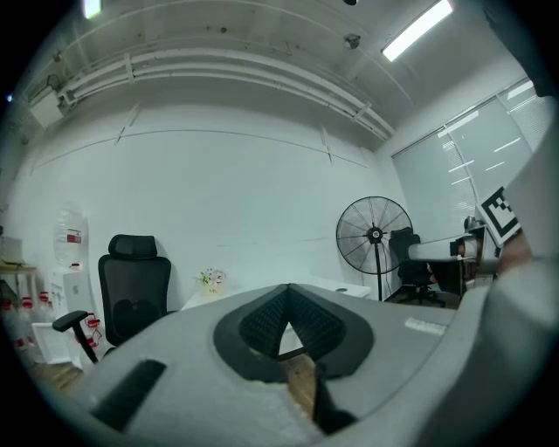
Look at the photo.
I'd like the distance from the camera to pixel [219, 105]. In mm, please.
1151 mm.
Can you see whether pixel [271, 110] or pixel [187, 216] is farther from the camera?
Pixel [271, 110].
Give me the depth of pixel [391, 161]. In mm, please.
1912 mm.
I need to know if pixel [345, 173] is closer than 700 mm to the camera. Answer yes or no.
No.
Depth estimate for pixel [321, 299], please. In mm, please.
82 mm.
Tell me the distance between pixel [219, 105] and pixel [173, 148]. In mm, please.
795 mm.
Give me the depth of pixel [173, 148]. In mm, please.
890 mm.
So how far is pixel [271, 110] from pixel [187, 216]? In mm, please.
1608 mm.
